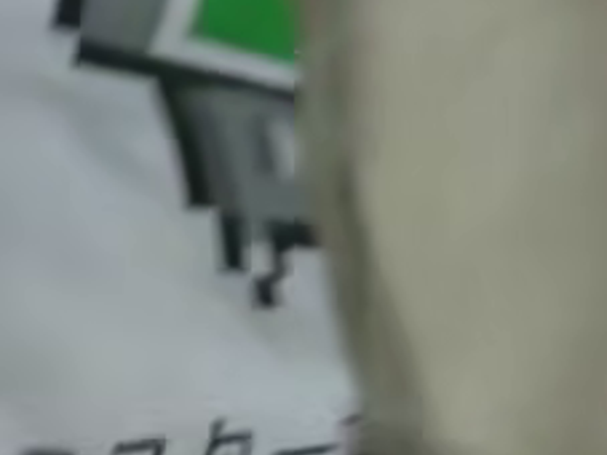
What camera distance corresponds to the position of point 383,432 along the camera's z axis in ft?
0.778

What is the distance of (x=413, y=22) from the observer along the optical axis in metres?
0.256

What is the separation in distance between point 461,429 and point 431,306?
0.034 metres

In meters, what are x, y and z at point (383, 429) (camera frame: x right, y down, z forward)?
(0.021, 0.054, 0.237)

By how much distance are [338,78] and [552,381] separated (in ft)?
0.340

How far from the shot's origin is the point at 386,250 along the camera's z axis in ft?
0.801

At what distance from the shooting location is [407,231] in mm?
245

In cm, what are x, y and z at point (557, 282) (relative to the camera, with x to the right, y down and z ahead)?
(7.2, 1.5, 24.7)

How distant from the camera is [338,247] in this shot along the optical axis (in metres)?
0.243

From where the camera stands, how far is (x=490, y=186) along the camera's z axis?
25.0cm

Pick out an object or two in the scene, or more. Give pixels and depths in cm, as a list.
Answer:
- beige folded cloth (509, 194): 25.0 cm

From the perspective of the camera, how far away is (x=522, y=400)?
0.241 m

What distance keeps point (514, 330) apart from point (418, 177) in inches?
1.97

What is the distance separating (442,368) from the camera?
24.0 cm
